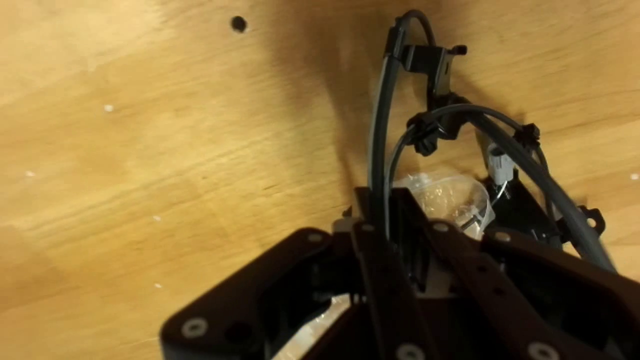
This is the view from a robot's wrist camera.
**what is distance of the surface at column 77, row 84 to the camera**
Approximately 23.0 cm.

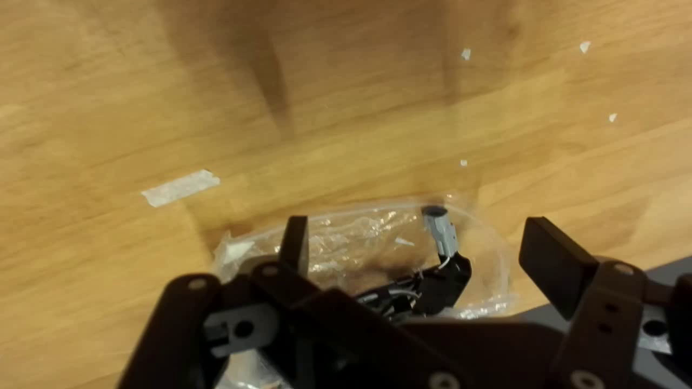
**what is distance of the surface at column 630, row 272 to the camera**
Approximately 11.4 cm.

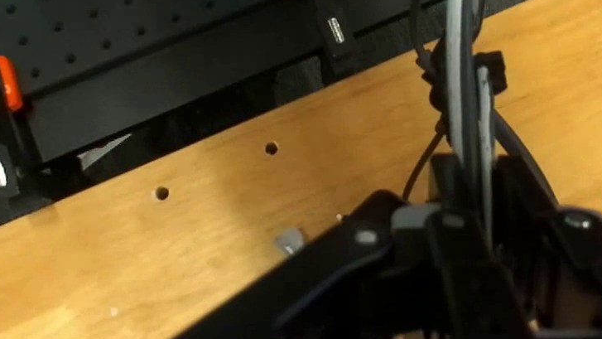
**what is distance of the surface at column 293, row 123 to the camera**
Approximately 43.4 cm.

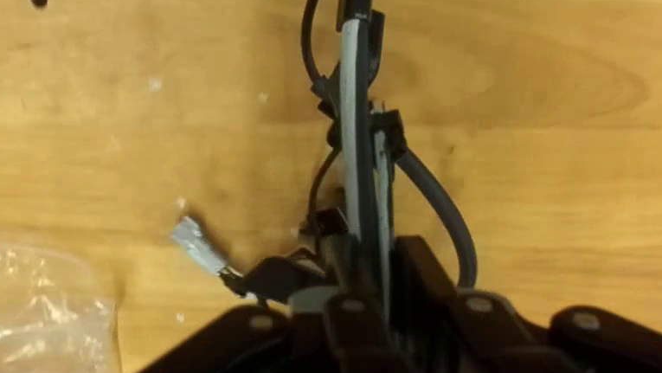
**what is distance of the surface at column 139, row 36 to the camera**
Approximately 35.4 cm.

